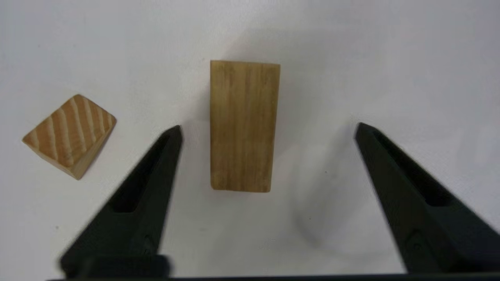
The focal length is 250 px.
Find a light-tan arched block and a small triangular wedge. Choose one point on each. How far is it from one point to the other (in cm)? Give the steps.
Light-tan arched block: at (244, 125), depth ≈ 11.2 cm
Small triangular wedge: at (70, 134), depth ≈ 12.7 cm
Gap across the image ≈ 8.9 cm
Depth gap = 12.7 - 11.2 = 1.5 cm
Distance = √(gap across the image² + depth gap²) = √(8.9² + 1.5²) = 9.0 cm
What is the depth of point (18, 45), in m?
0.13
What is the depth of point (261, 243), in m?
0.17
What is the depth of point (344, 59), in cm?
13.2
